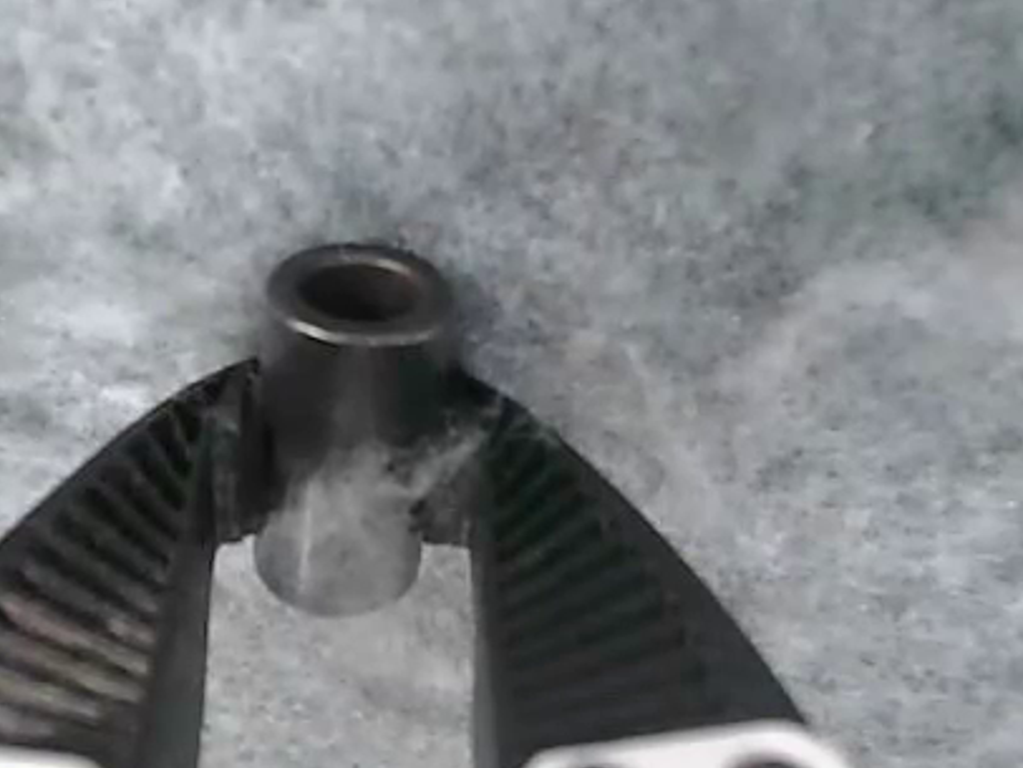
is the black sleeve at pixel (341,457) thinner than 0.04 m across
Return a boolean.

True

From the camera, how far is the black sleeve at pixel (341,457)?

10.5 cm

